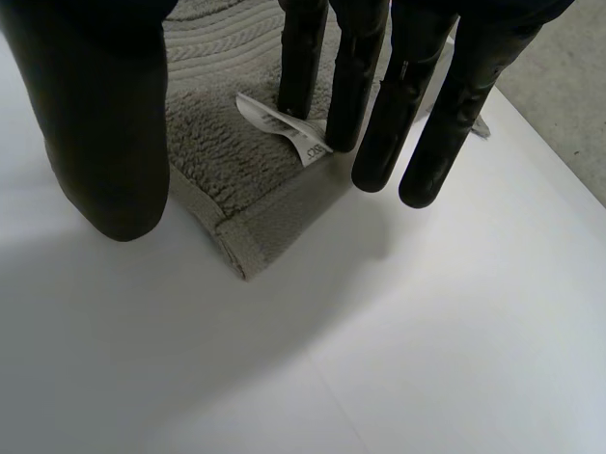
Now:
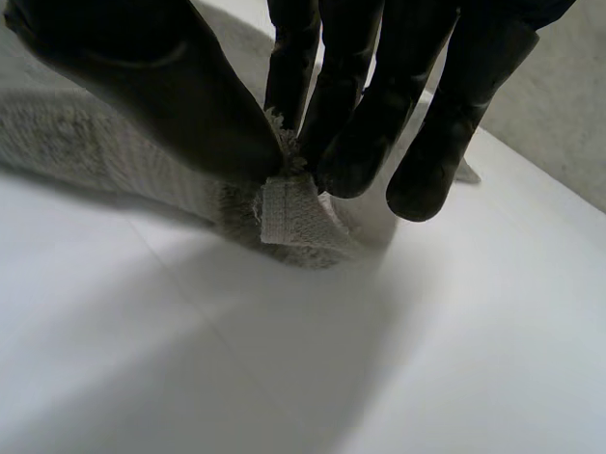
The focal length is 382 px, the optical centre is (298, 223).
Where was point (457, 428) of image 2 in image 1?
[409, 321]
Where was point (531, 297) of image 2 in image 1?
[509, 244]
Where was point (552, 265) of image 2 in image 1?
[538, 227]
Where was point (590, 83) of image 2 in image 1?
out of view
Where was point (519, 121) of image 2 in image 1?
[544, 97]
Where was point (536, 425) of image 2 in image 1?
[482, 341]
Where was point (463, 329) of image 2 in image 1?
[437, 248]
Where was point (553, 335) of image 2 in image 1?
[521, 280]
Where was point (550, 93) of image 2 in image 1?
[584, 72]
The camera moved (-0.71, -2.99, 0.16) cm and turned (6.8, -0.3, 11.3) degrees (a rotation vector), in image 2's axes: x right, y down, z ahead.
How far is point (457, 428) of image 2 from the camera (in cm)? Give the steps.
Match in image 1: (409, 321)
Lens distortion: small
With the camera's turn undone = (409, 321) rotated by (-6.8, 0.3, -11.3) degrees = (437, 346)
Disparity in y = 346 - 428 = -82 px
Pixels from centre = 346 - 223 = 123 px
Depth = (focal length · move down - pixels from centre · move ahead) / disparity = (382 · (-2.99) - 123 · 0.16) / (-82) = (-1142.18 - 19.68) / (-82) = -1161.86 / (-82) = 14.2 cm
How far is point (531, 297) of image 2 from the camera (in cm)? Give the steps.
Match in image 1: (509, 244)
Lens distortion: small
With the camera's turn undone = (509, 244) rotated by (-6.8, 0.3, -11.3) degrees = (518, 247)
Disparity in y = 247 - 297 = -50 px
Pixels from centre = 247 - 223 = 24 px
Depth = (focal length · move down - pixels from centre · move ahead) / disparity = (382 · (-2.99) - 24 · 0.16) / (-50) = (-1142.18 - 3.84) / (-50) = -1146.02 / (-50) = 22.9 cm
